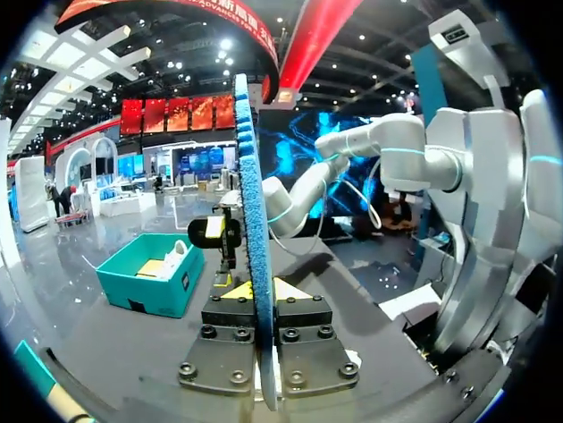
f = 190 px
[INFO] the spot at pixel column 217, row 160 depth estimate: 673 cm.
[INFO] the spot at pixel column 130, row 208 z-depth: 406 cm.
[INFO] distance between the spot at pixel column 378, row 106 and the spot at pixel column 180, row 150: 812 cm.
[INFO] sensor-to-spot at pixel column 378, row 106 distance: 620 cm.
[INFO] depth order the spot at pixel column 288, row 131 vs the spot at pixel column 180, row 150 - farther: The spot at pixel column 180, row 150.
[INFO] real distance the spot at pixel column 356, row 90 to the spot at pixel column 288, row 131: 585 cm.
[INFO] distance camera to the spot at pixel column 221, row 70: 477 cm.
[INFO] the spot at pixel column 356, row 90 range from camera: 582 cm.
